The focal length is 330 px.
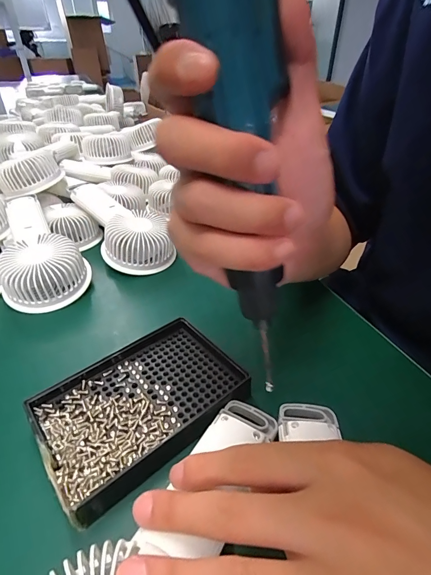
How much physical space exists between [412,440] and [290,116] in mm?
254

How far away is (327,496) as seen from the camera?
0.444 ft

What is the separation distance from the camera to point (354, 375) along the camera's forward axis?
0.993 feet

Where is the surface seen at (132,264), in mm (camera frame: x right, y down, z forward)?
(-97, -27, 386)

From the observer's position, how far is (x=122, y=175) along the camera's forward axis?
0.548 m

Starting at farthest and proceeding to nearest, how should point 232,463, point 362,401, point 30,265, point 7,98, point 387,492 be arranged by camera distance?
1. point 7,98
2. point 30,265
3. point 362,401
4. point 232,463
5. point 387,492

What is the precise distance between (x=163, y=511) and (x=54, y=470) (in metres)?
0.081

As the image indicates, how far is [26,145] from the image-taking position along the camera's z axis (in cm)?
58.6

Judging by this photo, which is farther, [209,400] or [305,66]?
[209,400]

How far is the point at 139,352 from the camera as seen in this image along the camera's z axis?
278mm

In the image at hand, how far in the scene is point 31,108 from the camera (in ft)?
3.154

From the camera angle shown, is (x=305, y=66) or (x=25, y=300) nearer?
(x=305, y=66)

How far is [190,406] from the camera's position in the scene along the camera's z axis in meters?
0.237

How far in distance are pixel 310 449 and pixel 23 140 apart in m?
0.676

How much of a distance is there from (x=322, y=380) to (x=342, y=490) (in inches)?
7.06

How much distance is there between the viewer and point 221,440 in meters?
0.208

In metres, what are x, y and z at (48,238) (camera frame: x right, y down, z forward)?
(-0.182, -0.054, 0.358)

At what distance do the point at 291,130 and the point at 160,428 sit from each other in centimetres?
19.6

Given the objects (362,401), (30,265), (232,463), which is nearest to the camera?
(232,463)

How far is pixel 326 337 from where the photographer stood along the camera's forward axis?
1.050ft

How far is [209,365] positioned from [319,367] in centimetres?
11.3

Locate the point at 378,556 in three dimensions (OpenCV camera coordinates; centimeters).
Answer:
(5.9, 9.7, 11.9)

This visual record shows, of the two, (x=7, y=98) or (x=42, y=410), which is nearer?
(x=42, y=410)
